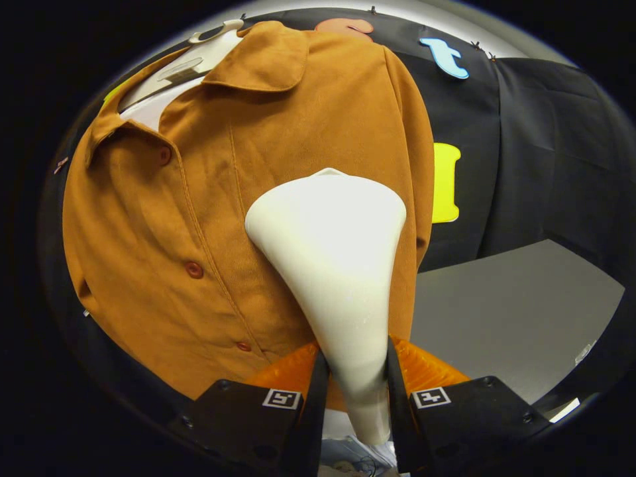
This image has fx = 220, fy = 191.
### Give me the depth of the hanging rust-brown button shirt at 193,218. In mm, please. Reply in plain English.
The hanging rust-brown button shirt at 193,218 appears at a camera distance of 130 millimetres.

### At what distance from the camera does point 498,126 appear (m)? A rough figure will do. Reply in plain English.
Along the camera's viewing axis, point 498,126 is 0.56 metres out.

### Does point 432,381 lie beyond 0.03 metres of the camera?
yes

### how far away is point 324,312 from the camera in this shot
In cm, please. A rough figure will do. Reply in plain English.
The range from the camera to point 324,312 is 11 centimetres.

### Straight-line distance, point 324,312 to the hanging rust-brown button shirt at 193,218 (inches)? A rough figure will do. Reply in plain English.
A string stretched from point 324,312 to the hanging rust-brown button shirt at 193,218 would measure 4 inches.

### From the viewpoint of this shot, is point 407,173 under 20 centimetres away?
yes

